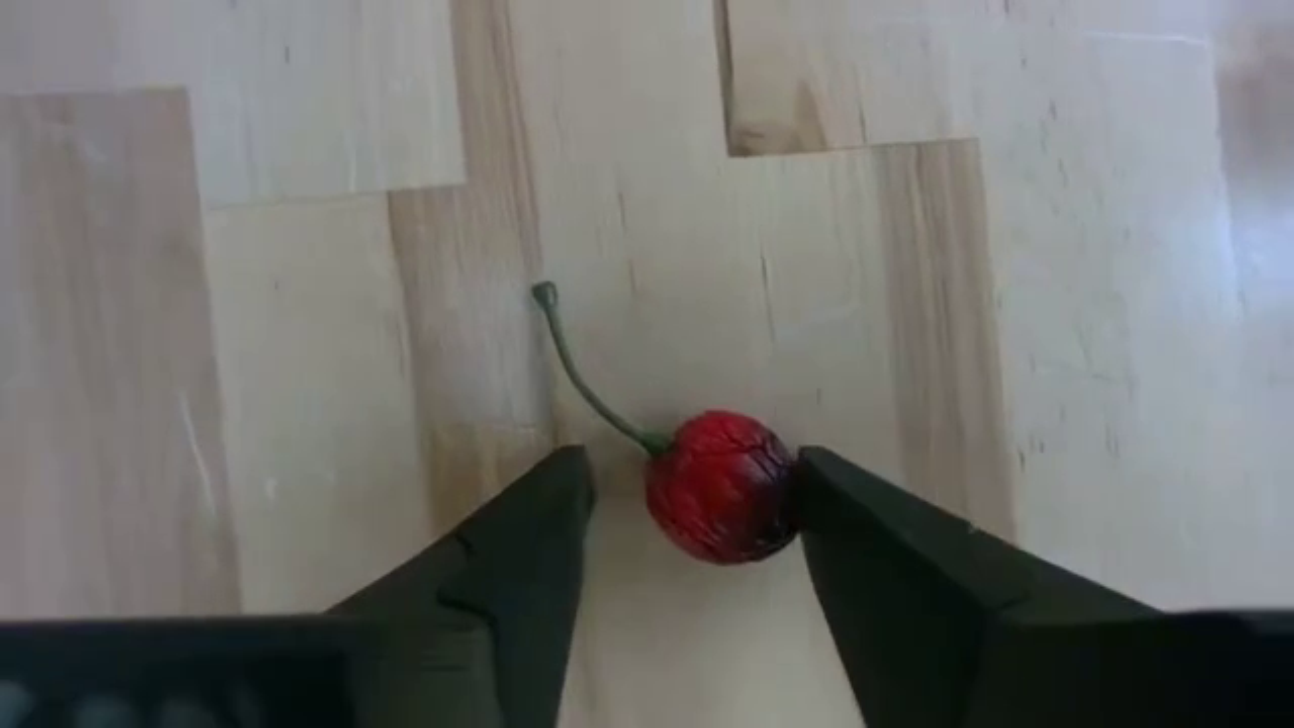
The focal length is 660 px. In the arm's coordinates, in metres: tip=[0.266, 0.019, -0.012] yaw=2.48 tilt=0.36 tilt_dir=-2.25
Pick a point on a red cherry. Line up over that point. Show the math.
Red cherry: at (720, 486)
Where the gripper would land: (705, 475)
Gap right in the image ≈ 0.002 m
Gap up in the image ≈ -0.001 m
Image right, in the arm's axes = (cos(yaw), sin(yaw)) = (cos(2.48), sin(2.48)) = (-0.789, 0.614)
Image up, in the arm's axes = (-sin(yaw), cos(yaw)) = (-0.614, -0.789)
Move = gap right × image right + gap up × image up = 0.002 × (-0.789, 0.614) + (-0.001) × (-0.614, -0.789) = (-0.001, 0.002) m
New position = tip + move = (0.266, 0.019) + (-0.001, 0.002) = (0.265, 0.021) m
Distance to move = √((-0.001)² + 0.002²) = 0.002 m
Lined up before the move (within 0.02 m)? 0.002 < 0.02, so yes
